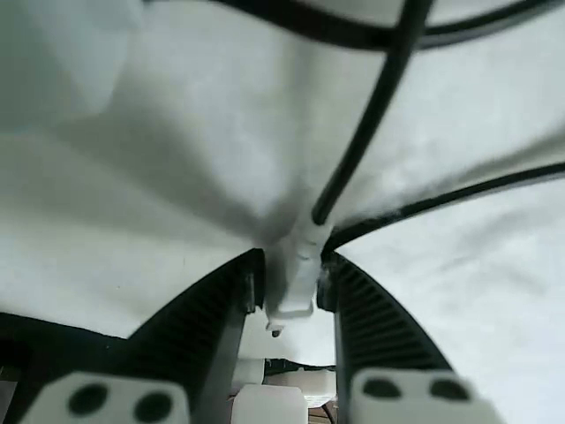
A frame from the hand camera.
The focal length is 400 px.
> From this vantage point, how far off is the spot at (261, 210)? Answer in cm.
Roughly 10.7 cm from the viewpoint.
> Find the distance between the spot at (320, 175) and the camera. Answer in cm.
I'd say 9.4 cm.
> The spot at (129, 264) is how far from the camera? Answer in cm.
The depth is 13.8 cm.
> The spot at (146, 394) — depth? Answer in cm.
The spot at (146, 394) sits about 7.4 cm away.
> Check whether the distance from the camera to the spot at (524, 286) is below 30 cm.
Yes
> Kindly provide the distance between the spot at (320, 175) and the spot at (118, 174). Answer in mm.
Roughly 49 mm.
